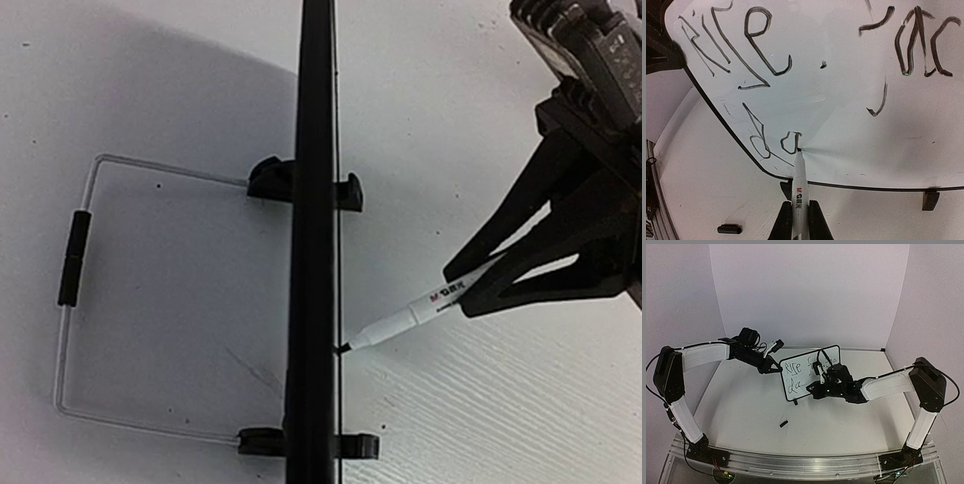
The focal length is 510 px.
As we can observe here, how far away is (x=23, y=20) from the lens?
342mm

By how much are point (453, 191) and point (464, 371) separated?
0.442 ft

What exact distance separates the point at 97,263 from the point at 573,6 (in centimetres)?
26.3

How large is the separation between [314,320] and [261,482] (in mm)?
214

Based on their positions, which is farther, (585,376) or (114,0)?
(114,0)

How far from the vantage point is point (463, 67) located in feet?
1.468

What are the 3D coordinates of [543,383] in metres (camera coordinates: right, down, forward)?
(0.152, 0.095, 0.318)

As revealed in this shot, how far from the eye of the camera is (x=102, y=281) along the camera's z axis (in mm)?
271

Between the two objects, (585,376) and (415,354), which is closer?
(415,354)

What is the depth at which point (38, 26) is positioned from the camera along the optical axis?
34.3 cm

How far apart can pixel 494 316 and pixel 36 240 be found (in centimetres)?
29.6

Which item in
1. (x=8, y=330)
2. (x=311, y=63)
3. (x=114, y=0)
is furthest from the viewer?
(x=114, y=0)

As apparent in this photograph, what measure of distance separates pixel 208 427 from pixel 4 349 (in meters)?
0.121

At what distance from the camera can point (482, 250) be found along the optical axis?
20.0 centimetres

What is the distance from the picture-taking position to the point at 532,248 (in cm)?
18.3

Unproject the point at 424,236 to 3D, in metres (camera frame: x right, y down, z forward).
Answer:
(0.070, -0.004, 0.344)

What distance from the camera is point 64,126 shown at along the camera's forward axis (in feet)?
1.014

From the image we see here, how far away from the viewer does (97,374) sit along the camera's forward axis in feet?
0.815

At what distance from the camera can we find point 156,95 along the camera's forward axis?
33.9cm

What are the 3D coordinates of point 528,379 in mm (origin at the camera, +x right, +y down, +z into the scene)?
(139, 91, 317)

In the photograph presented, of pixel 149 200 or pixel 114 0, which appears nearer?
pixel 149 200

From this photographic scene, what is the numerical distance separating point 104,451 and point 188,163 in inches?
7.15

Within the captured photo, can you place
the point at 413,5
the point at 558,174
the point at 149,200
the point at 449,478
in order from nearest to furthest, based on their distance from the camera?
the point at 558,174 → the point at 449,478 → the point at 149,200 → the point at 413,5
